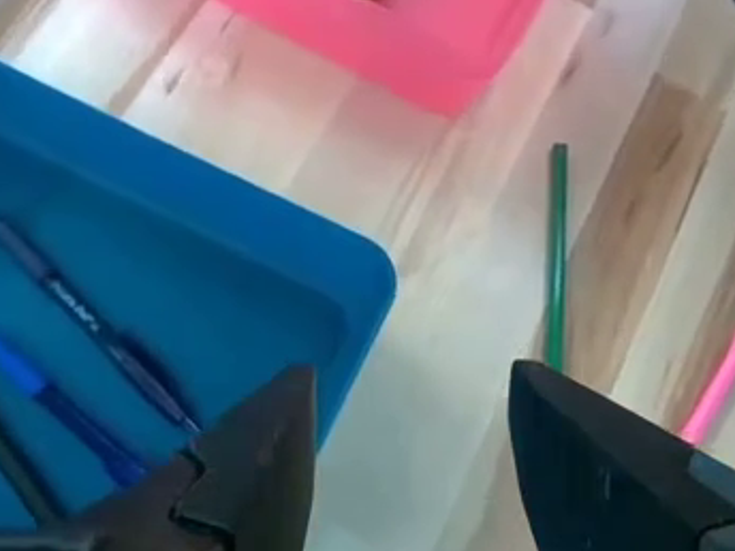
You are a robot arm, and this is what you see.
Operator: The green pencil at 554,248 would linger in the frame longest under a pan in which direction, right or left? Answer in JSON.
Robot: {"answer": "right"}
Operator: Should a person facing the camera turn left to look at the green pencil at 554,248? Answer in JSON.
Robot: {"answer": "yes"}
